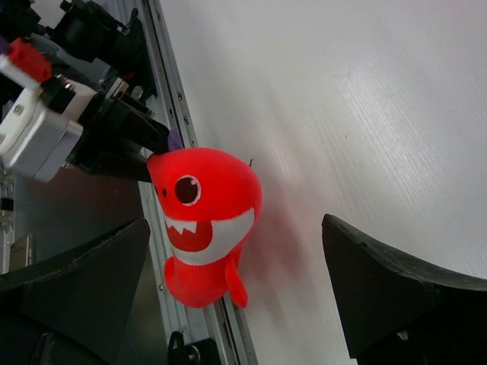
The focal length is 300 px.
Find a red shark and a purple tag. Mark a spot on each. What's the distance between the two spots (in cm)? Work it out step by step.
Red shark: at (208, 192), depth ≈ 23.2 cm
Purple tag: at (175, 144), depth ≈ 28.0 cm
Offset in the image plane ≈ 5.7 cm
Depth offset = 28.0 − 23.2 = 4.8 cm
Straight-line distance = √(offset in the image plane² + depth offset²) = √(5.7² + 4.8²) = 7.5 cm
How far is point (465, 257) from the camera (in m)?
0.26
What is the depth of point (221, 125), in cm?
43.6
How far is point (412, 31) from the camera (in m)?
0.32
